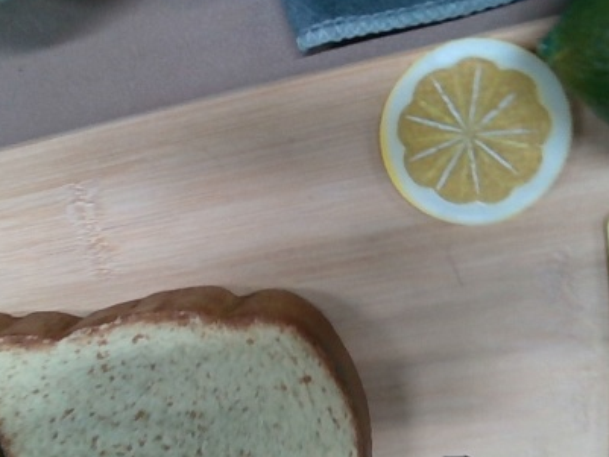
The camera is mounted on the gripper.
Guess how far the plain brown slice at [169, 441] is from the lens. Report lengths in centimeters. 22.0 cm
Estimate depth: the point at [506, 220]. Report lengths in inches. 7.7 in
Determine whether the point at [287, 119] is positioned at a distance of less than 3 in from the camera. no
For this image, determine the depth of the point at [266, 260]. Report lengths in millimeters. 211 mm
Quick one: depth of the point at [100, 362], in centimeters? 21.2 cm
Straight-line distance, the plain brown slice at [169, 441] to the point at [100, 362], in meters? 0.040 m
